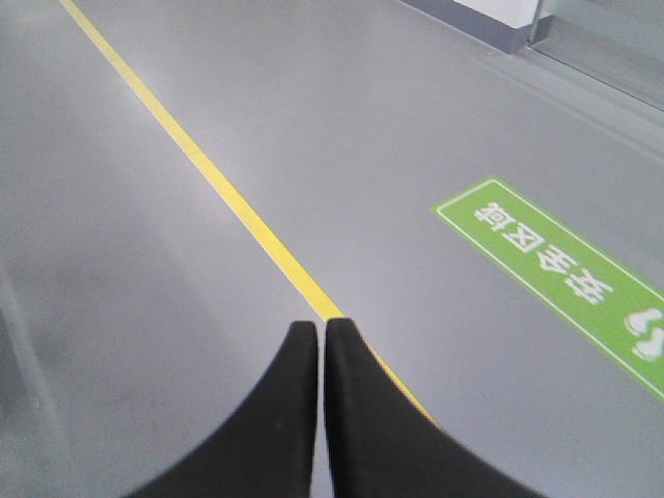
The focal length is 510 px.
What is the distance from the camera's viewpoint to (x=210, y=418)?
42.14 inches

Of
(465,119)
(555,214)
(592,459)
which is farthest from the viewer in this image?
(465,119)

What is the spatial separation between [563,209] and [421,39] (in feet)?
4.36

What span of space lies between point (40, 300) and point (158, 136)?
63.2cm

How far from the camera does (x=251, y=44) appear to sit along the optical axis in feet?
8.06

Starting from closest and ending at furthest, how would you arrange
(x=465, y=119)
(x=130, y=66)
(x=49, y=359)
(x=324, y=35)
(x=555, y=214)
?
(x=49, y=359), (x=555, y=214), (x=465, y=119), (x=130, y=66), (x=324, y=35)

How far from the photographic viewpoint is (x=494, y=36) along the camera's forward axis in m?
2.44

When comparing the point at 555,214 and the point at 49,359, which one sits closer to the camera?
the point at 49,359

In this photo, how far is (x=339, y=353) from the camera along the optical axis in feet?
0.30

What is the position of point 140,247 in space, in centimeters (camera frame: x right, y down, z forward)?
(-48.0, 5.6, 138.6)

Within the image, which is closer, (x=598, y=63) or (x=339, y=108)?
(x=339, y=108)

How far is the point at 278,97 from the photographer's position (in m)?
1.92

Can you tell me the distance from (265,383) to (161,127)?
1.78 m

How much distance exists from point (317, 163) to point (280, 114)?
11.87 inches

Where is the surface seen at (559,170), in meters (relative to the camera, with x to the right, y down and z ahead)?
(0.760, -0.177, 1.629)

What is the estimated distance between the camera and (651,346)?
1.20 metres

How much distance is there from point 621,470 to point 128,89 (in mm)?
2095

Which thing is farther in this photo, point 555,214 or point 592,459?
point 555,214

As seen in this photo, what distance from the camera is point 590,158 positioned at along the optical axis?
1.87m

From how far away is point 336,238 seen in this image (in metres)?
1.44

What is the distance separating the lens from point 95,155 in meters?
1.86

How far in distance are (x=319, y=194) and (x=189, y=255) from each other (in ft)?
1.42

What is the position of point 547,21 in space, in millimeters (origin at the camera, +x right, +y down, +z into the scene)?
(1072, -966, 2426)
